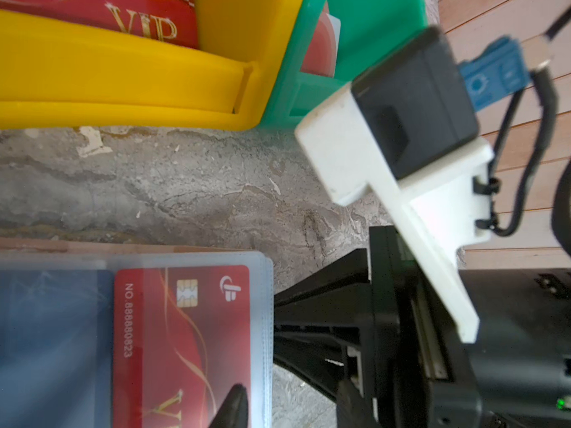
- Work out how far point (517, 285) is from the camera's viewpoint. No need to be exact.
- The depth is 112mm.
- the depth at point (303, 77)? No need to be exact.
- Close to 147mm.
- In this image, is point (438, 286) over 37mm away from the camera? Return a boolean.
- true
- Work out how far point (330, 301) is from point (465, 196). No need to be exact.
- Estimated: 65mm.
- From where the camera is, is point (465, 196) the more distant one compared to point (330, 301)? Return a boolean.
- false
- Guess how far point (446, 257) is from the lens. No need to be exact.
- Close to 97mm.
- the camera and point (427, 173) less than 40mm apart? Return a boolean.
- false
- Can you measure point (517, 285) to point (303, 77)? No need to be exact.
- I get 130mm.
